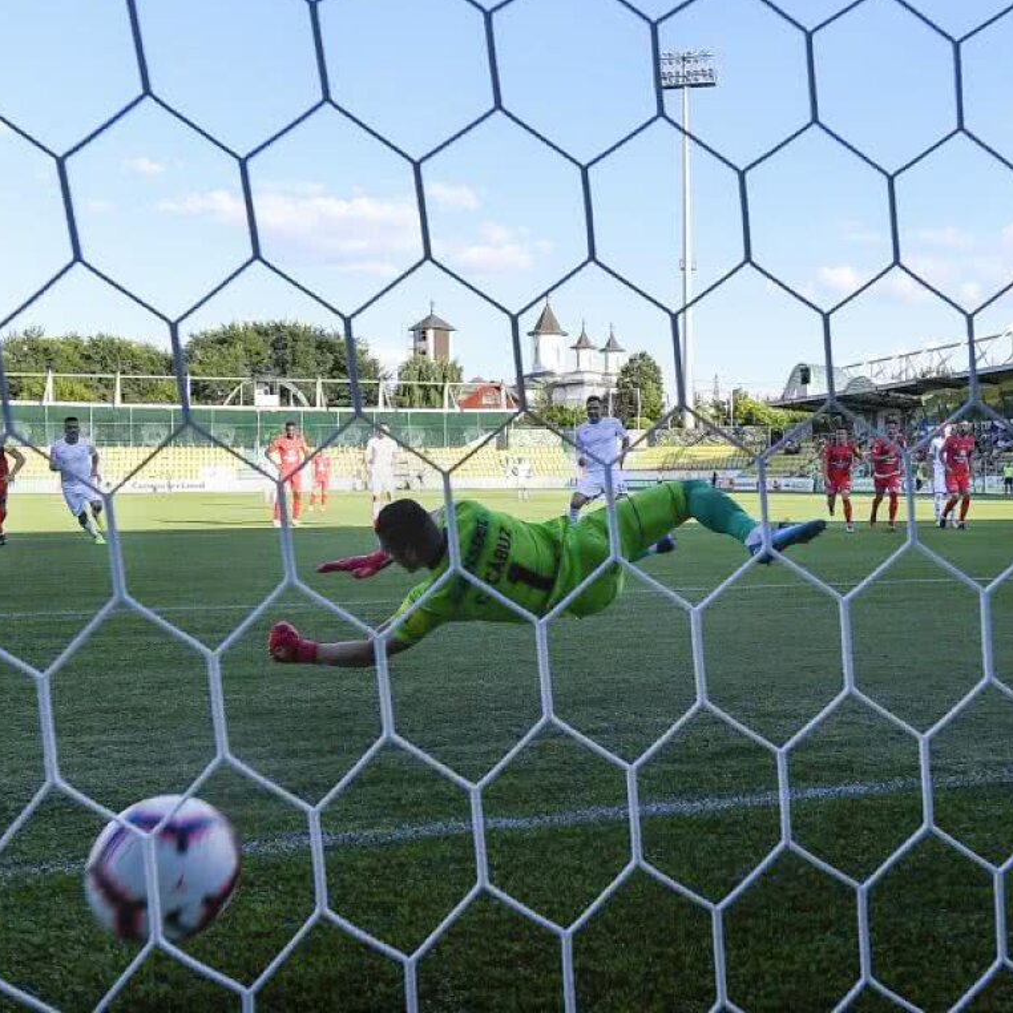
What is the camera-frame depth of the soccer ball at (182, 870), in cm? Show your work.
Edges: (84, 871), (240, 870)
Real size across the line of sight ≈ 21.2 cm
Size in the image = √((240 - 84)² + (871 - 870)²) = 156 px
Focal length ≈ 1250 px
Depth = focal length · real size / size in the image = 1250 · 21.2 / 156 = 169.9 cm
